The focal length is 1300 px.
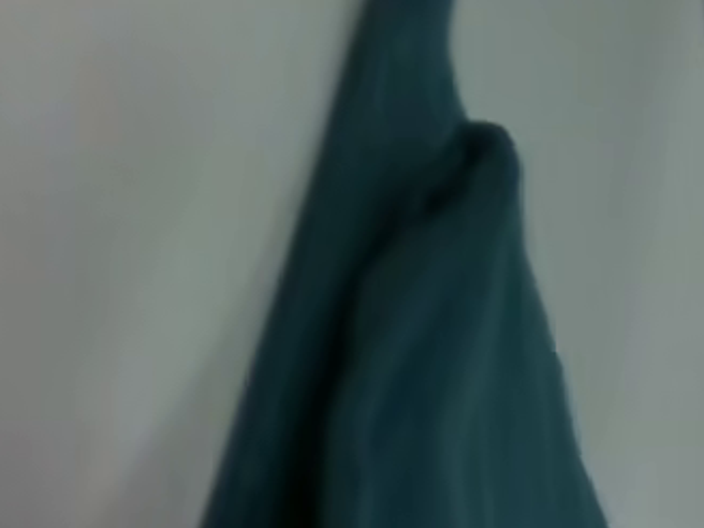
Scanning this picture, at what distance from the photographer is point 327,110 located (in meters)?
0.291

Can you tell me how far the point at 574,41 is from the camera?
0.550 meters

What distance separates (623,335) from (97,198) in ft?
1.469

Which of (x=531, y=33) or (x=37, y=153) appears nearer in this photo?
(x=37, y=153)

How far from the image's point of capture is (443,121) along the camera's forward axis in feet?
1.137

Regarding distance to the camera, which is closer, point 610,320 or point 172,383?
point 172,383

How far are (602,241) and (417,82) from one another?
26.8 cm

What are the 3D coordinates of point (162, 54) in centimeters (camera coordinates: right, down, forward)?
(-3.2, -3.6, 22.3)

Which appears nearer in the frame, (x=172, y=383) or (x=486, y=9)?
(x=172, y=383)

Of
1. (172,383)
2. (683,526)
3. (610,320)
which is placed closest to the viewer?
(172,383)

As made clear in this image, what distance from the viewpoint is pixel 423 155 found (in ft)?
1.091

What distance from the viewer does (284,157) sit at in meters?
0.268

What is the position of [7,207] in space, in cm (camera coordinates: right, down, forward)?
(-4.7, -0.8, 18.0)

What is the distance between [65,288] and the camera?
7.54 inches

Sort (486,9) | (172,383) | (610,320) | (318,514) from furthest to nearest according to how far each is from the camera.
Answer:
(610,320) > (486,9) > (318,514) > (172,383)

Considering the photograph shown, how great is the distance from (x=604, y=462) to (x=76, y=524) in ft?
1.293

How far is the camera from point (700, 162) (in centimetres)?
91.8

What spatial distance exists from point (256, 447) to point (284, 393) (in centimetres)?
1.6

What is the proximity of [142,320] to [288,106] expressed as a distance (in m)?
0.076

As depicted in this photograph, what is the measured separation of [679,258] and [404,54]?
1.701ft

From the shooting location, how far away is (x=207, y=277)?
233 mm

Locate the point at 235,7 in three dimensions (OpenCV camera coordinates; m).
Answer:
(-0.022, -0.049, 0.251)

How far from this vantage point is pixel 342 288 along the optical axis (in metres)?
0.285
